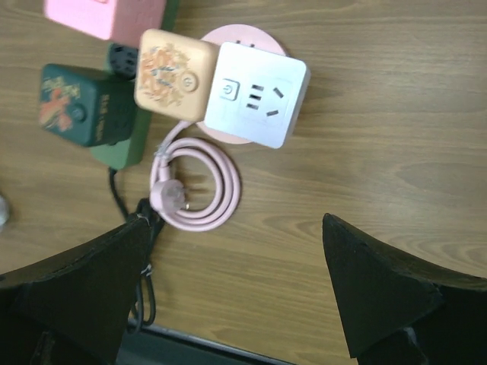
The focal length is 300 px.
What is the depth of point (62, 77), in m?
0.235
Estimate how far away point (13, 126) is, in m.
0.377
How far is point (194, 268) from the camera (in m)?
0.364
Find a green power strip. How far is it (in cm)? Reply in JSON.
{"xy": [125, 153], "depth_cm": 31.0}
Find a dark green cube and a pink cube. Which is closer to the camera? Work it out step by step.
Dark green cube: pixel (88, 106), depth ≈ 23.5 cm
Pink cube: pixel (116, 20), depth ≈ 21.1 cm
Compare the depths: 21.1 < 23.5
Closer to the camera: pink cube
